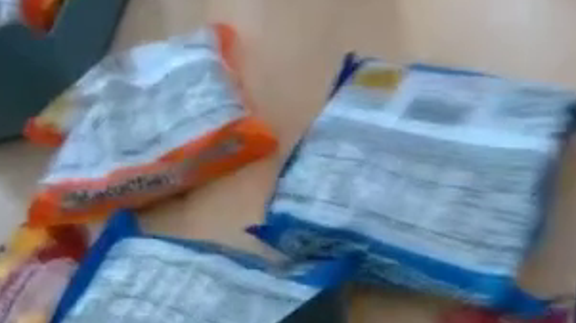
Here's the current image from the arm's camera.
(1) If you measured straight from point x=167, y=306 to point x=364, y=243 with a ruler, what would you get?
Solution: 8.8cm
(2) Report the depth value at point x=167, y=306.
Solution: 27.1cm
(3) Which one is closer up, point x=364, y=243 or point x=286, y=69?
Solution: point x=364, y=243
(4) I want the one farther from the camera, point x=236, y=104 or point x=177, y=257.
Solution: point x=236, y=104
(5) Estimate how far from the lens point x=563, y=174 is.
Solution: 26.4cm
(6) Looking at this photo, what's the depth of point x=12, y=106?
Solution: 44.8cm
(7) Estimate, in the real 3D scene, the distance from point x=563, y=174 to point x=286, y=69.
Solution: 19.3cm
